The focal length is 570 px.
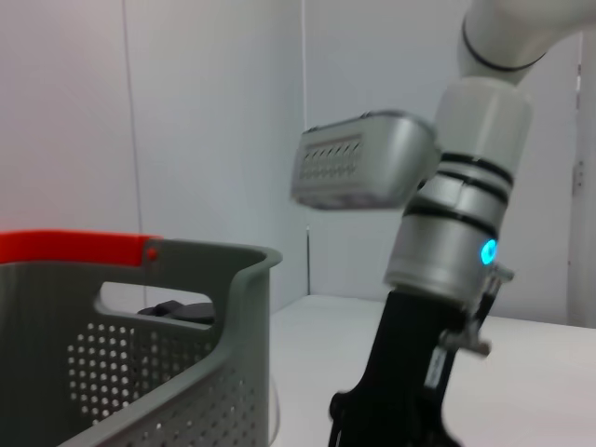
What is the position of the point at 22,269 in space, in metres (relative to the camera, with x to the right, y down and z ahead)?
(-0.211, 0.033, 0.449)

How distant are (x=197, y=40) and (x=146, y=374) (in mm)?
410

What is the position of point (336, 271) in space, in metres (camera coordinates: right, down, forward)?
(0.074, 0.073, 0.932)

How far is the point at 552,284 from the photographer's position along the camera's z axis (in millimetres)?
808

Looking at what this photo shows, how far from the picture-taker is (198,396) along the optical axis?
0.28 metres

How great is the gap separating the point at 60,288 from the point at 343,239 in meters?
0.54

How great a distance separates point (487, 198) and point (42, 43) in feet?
1.27

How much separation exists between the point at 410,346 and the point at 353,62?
653 millimetres

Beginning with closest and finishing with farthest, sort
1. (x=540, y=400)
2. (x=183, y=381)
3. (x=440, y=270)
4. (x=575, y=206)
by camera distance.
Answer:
(x=183, y=381) < (x=440, y=270) < (x=540, y=400) < (x=575, y=206)

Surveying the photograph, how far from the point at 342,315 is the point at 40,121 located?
0.50 m

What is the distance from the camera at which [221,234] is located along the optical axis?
72.7 cm

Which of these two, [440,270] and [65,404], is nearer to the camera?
[440,270]

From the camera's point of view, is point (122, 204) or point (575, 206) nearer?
point (122, 204)

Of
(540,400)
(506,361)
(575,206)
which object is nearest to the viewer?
(540,400)

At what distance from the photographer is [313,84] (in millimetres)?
907

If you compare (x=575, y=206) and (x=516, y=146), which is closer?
(x=516, y=146)

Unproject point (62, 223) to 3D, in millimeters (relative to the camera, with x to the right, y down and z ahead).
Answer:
(-203, -4, 508)

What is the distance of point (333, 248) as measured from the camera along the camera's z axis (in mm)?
929

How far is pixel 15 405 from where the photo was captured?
0.45 metres

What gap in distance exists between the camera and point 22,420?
0.45m

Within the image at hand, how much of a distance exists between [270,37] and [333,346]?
1.468 ft

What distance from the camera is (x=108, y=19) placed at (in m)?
0.55

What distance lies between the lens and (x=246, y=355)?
31.6 cm
